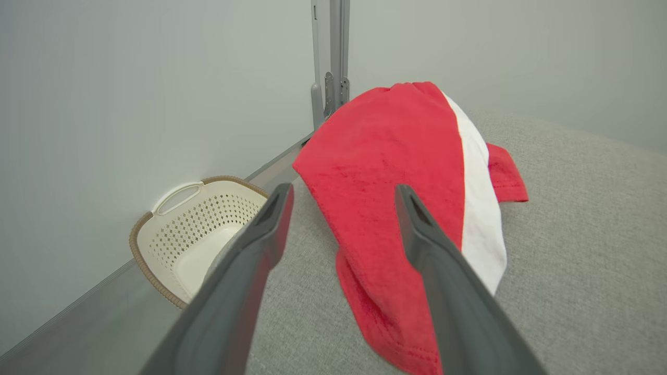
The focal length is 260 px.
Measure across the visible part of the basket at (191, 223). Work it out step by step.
Real size ≈ 26.2 cm
Endpoints: (149, 280), (228, 176)
Size in the image = √((228 − 149)² + (280 − 176)²) = 131 px
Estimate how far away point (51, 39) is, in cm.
30.3
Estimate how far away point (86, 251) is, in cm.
43.1
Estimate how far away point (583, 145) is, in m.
0.32
